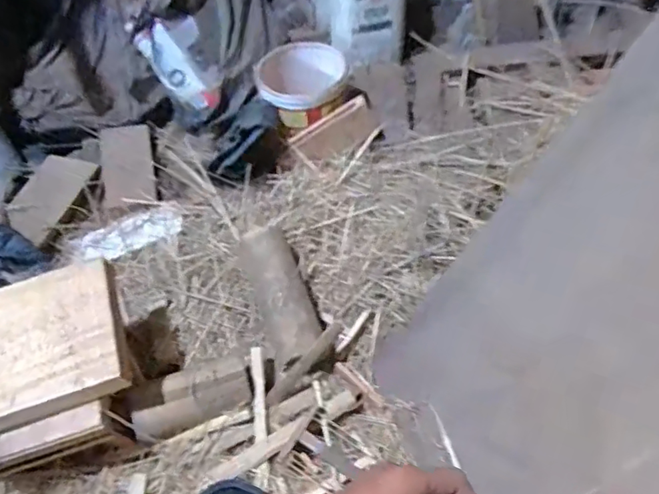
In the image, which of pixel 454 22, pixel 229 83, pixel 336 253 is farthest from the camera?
pixel 454 22

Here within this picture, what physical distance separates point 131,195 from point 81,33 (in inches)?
14.35

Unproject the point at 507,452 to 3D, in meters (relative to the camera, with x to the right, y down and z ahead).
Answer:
(0.211, 0.243, 0.616)

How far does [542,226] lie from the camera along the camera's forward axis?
612mm

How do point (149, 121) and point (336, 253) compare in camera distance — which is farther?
point (149, 121)

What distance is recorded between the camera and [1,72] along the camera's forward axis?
1198mm

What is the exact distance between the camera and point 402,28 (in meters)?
1.245

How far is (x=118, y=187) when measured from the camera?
105.8 cm

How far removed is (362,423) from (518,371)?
26.5cm

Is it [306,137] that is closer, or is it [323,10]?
[306,137]

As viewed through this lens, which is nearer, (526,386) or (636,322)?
(636,322)

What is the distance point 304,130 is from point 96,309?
20.07 inches

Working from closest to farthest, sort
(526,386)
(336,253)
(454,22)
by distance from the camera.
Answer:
(526,386) → (336,253) → (454,22)

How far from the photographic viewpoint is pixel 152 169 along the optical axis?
108.3cm

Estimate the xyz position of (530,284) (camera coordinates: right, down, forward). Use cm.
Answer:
(23.5, 4.5, 62.5)

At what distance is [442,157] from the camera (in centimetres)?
99.5

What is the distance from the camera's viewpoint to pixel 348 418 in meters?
0.786

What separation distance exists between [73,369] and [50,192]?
502mm

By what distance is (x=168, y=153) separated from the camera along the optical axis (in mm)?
1164

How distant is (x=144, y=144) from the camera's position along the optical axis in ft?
3.622

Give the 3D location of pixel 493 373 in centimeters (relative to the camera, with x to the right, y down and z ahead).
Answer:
(20.3, 15.8, 65.2)

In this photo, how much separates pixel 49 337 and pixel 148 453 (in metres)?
0.220

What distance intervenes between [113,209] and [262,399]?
1.684 feet
